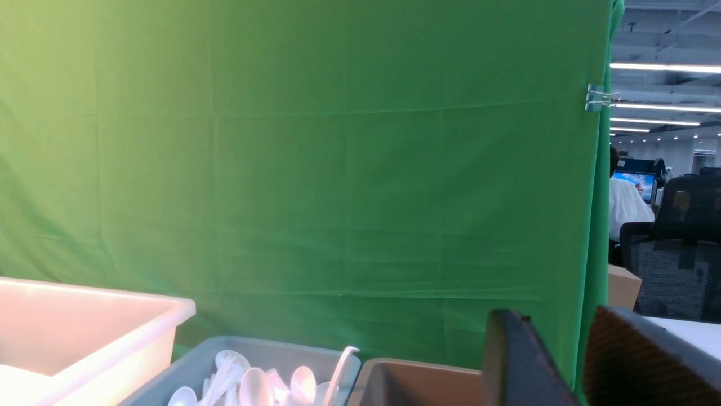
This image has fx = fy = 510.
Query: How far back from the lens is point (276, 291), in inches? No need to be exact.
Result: 29
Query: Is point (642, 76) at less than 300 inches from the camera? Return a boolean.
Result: True
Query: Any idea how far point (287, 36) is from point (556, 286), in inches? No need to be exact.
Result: 18
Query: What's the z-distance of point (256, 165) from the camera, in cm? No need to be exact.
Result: 70
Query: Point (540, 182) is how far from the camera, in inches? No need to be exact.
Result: 25
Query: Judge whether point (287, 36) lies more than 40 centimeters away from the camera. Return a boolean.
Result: True
